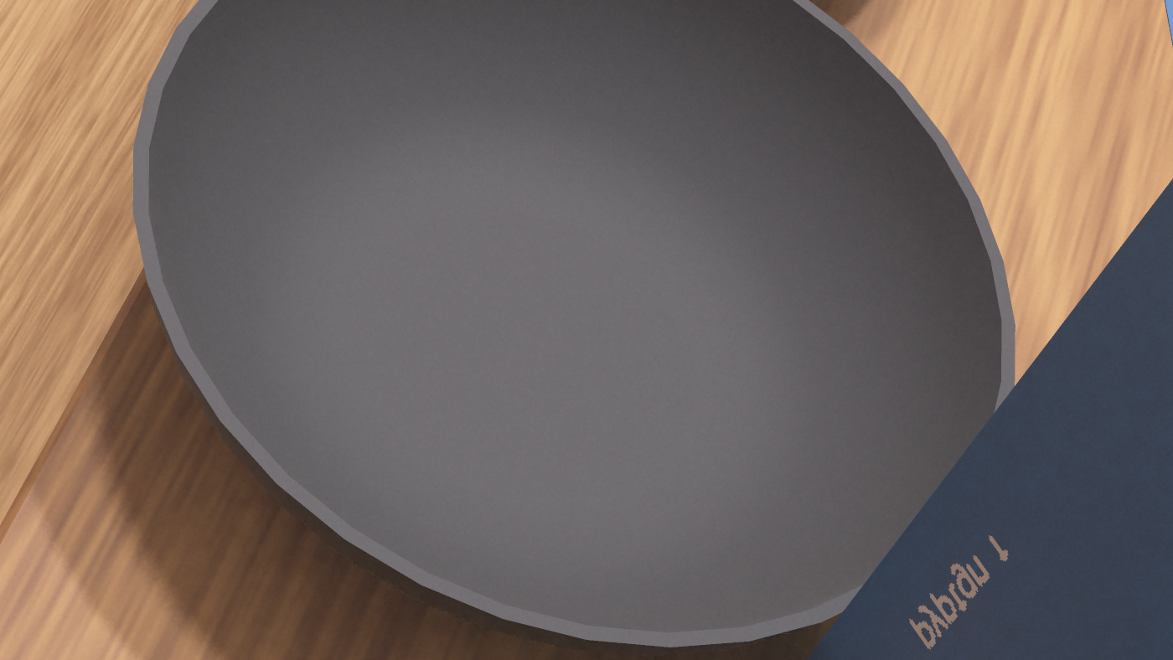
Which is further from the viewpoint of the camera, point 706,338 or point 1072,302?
point 1072,302

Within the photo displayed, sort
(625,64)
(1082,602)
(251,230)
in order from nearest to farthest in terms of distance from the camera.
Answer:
(1082,602), (251,230), (625,64)

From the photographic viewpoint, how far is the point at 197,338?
59.6 centimetres

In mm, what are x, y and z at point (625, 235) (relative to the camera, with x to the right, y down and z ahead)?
(8, -20, 671)

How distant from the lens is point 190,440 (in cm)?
61.2

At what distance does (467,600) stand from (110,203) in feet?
3.036

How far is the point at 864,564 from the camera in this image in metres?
0.605

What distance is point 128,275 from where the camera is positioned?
56.40 inches

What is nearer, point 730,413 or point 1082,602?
point 1082,602

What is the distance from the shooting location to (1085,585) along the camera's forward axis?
1.677 feet

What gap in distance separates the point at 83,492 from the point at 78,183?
0.873 meters

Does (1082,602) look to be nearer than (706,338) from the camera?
Yes

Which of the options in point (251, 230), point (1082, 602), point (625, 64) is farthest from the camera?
point (625, 64)

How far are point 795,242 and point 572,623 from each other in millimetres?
140

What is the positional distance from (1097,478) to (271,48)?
0.714ft

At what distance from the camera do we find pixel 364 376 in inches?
24.74

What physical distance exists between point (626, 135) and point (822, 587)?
125 mm

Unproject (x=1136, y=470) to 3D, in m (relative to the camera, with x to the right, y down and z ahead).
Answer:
(0.087, 0.022, 0.492)

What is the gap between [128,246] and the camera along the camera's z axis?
144.2cm

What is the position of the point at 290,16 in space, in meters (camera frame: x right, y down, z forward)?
(-0.061, -0.065, 0.641)

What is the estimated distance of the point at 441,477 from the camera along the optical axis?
0.620m

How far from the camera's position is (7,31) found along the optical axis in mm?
1491

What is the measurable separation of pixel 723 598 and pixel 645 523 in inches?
1.14
